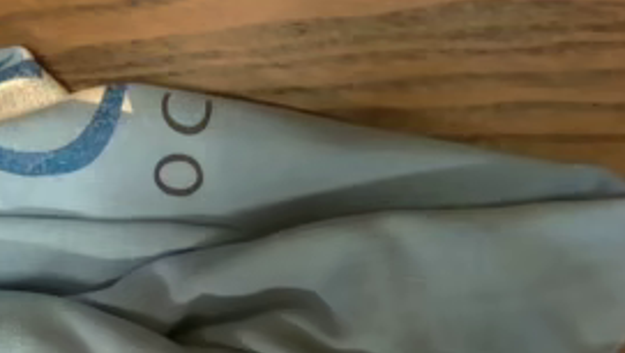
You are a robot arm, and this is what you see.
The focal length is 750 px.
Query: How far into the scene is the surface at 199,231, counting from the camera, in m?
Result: Somewhere near 0.214 m.
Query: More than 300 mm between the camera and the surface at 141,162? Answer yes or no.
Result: No
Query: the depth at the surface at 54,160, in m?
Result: The surface at 54,160 sits about 0.200 m away.
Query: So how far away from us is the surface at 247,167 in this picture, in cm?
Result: It's roughly 21.1 cm from the lens.
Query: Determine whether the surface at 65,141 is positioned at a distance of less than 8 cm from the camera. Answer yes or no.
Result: No
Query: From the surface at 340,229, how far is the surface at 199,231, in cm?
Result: That's roughly 4.0 cm.
